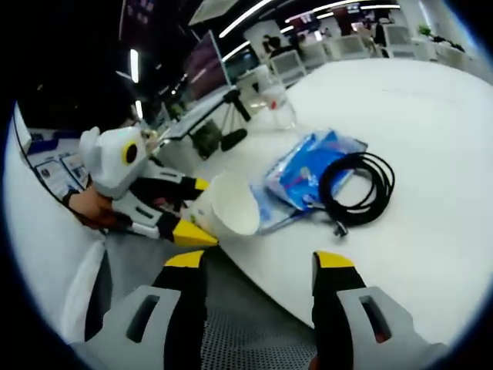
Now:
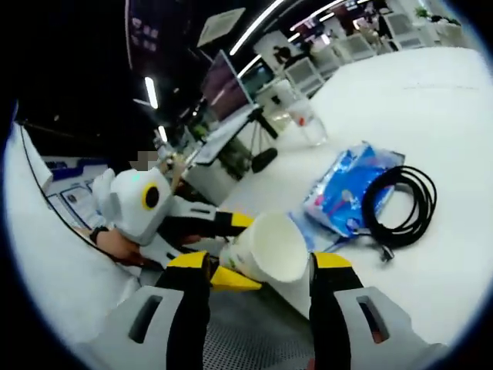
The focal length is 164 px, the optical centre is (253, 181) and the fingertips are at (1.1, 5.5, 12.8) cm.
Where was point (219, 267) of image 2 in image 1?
[181, 220]
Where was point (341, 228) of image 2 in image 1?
[297, 201]
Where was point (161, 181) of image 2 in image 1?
[140, 141]
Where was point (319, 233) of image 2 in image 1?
[276, 206]
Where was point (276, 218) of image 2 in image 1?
[232, 179]
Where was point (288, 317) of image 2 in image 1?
[236, 282]
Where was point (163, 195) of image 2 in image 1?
[140, 154]
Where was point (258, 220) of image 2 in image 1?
[215, 177]
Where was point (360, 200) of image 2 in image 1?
[318, 179]
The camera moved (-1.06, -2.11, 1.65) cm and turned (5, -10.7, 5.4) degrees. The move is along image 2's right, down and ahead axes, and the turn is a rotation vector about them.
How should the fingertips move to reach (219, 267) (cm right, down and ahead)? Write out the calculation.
In image 1: (181, 220)
Lens distortion: too large to triangulate
Depth by eye ≈ 13.7 cm
Right of the camera ≈ -3.2 cm
Down from the camera ≈ 8.1 cm
Offset = (right, down, depth) − fingertips = (-3.2, 8.1, 13.7) − (1.1, 5.5, 12.8) = (-4.3, 2.6, 0.9) cm
Between the fingers? no
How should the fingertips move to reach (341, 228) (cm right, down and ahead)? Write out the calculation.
In image 1: (297, 201)
Lens distortion: too large to triangulate
Depth by eye ≈ 17.5 cm
Right of the camera ≈ 10.8 cm
Down from the camera ≈ 5.9 cm
Offset = (right, down, depth) − fingertips = (10.8, 5.9, 17.5) − (1.1, 5.5, 12.8) = (9.7, 0.4, 4.7) cm
Between the fingers? no
